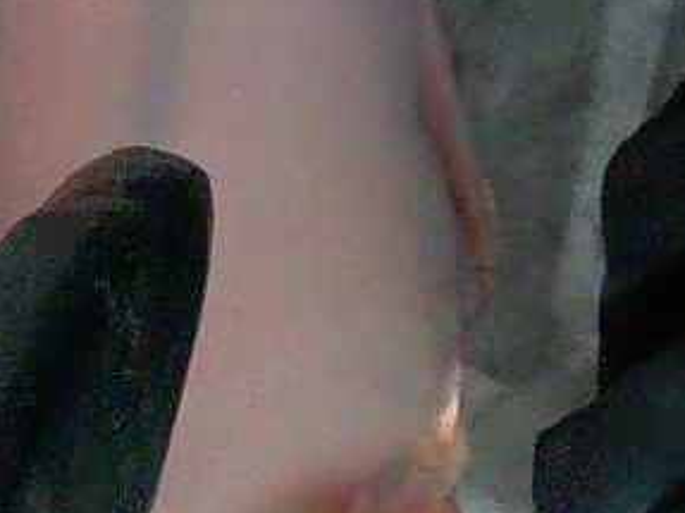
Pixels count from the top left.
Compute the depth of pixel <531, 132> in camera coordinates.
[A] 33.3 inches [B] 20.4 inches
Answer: A
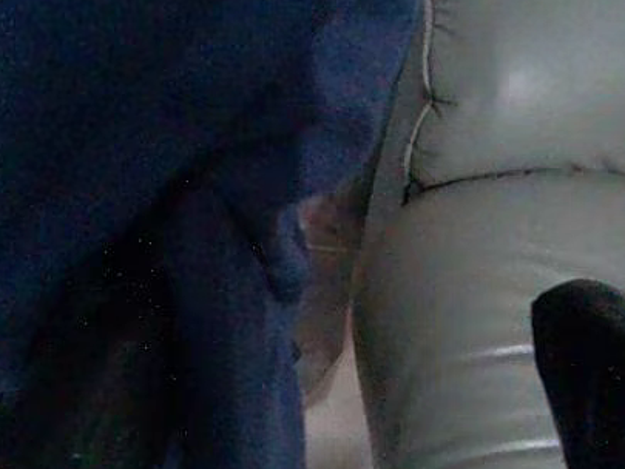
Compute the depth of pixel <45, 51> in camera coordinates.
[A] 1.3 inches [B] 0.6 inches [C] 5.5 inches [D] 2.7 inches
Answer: D
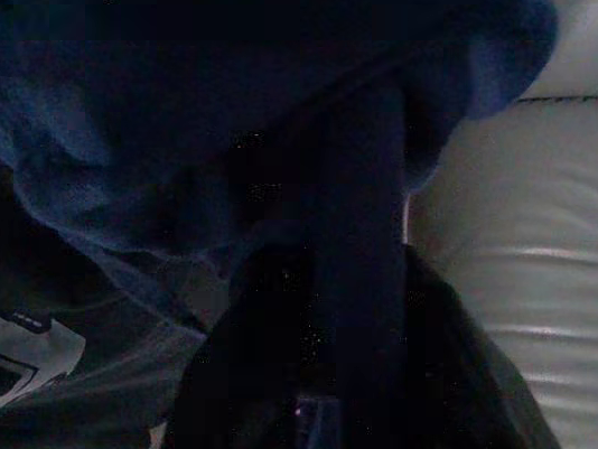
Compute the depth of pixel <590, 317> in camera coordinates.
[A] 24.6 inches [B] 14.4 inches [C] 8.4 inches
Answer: B
